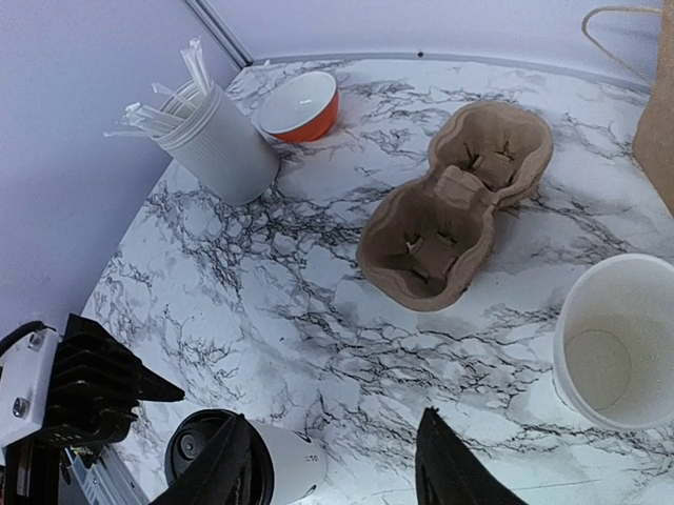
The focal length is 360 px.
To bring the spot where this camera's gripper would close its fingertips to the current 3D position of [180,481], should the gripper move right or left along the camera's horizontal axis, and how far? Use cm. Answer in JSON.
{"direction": "left", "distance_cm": 3.2}

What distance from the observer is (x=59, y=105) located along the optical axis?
1.615ft

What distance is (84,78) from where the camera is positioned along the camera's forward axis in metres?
0.51

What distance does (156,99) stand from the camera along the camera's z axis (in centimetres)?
64.1

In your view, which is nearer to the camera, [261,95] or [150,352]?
[150,352]

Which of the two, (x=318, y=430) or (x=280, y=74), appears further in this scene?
(x=280, y=74)

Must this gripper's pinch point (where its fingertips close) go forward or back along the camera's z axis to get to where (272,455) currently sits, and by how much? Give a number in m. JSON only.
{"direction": "forward", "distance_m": 0.111}

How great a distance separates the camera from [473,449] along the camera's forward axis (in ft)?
0.79

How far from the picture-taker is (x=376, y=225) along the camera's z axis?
312mm

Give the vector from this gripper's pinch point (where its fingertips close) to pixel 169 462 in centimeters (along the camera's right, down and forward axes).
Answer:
(-11.2, 9.7, 11.3)

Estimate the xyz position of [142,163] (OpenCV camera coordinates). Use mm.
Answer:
(-378, -174, 661)

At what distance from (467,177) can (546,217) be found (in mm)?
92

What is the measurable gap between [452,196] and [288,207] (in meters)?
0.22

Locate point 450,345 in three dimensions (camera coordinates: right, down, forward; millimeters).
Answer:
(103, 82, 289)

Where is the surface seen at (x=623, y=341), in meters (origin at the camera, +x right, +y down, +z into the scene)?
(0.224, 0.070, 0.206)

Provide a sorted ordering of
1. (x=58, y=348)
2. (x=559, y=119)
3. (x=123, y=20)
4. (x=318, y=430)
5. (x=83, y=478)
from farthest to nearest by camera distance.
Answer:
(x=123, y=20) → (x=83, y=478) → (x=559, y=119) → (x=318, y=430) → (x=58, y=348)

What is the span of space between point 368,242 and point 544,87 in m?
0.30

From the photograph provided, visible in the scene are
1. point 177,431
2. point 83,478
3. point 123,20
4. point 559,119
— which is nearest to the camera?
point 177,431

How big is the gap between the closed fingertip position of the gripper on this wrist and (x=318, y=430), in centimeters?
23.9

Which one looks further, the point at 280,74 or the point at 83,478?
the point at 280,74

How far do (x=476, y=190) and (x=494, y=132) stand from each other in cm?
9.1

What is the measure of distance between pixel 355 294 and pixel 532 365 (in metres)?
0.18

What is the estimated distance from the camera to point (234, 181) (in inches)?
17.84

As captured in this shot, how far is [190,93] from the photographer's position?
0.38 m

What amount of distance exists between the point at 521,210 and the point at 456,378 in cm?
16.7

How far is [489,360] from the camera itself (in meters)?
0.27

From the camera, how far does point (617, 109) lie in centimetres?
30.0
